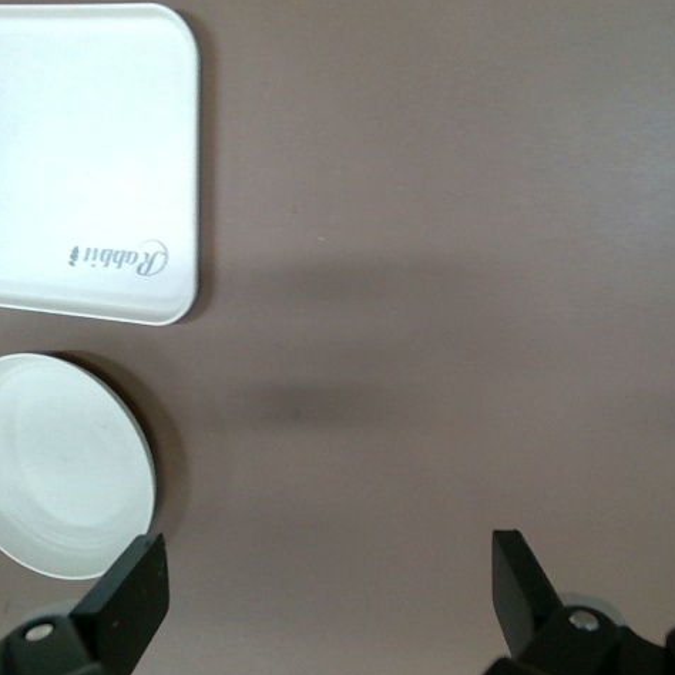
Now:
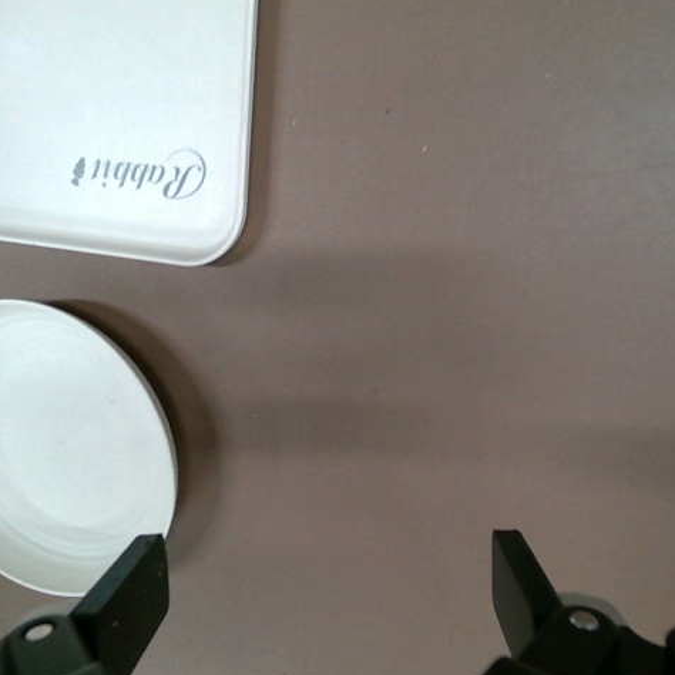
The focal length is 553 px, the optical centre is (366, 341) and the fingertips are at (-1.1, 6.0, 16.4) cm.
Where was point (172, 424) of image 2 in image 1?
[150, 443]
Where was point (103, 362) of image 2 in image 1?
[96, 398]
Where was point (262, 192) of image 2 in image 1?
[210, 268]
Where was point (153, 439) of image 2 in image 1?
[136, 455]
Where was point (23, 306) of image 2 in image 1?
[34, 358]
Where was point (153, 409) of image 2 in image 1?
[135, 432]
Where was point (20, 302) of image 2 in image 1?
[32, 355]
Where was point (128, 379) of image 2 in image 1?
[115, 410]
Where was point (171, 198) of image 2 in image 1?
[143, 275]
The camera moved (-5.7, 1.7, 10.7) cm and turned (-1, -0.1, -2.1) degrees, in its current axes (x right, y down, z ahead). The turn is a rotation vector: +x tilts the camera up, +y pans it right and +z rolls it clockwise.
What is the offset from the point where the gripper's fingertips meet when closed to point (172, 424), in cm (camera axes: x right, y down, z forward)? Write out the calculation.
Same point in image 1: (150, 443)
Lens distortion: small
With the camera's turn undone = (150, 443) rotated by (1, 0.1, 2.1) degrees = (148, 425)
Parallax in x = 148 - 172 = -24 px
Pixels from centre = 148 - 366 = -218 px
Depth = (focal length · move right - pixels from centre · move ahead) / parallax = (553 · (-5.7) - (-218) · 10.7) / (-24) = (-3152.1 - (-2332.6)) / (-24) = -819.5 / (-24) = 34.1 cm
Right of the camera = (x - centre x) · depth / focal length = (172 - 366) · 34.1 / 553 = -12.0 cm
Down from the camera = (y - centre y) · depth / focal length = (424 - 341) · 34.1 / 553 = 5.1 cm
Offset = (right, down, depth) - fingertips = (-12.0, 5.1, 34.1) - (-1.1, 6.0, 16.4) = (-10.9, -0.9, 17.7) cm
Between the fingers? no
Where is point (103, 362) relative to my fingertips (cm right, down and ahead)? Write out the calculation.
Same point in image 1: (96, 398)
Lens distortion: small, but the point shifts too little to triangulate reliably
Depth ≈ 33.5 cm
Right of the camera ≈ -16.1 cm
Down from the camera ≈ 1.3 cm
Offset = (right, down, depth) - fingertips = (-16.1, 1.3, 33.5) - (-1.1, 6.0, 16.4) = (-15.0, -4.7, 17.1) cm
Between the fingers? no
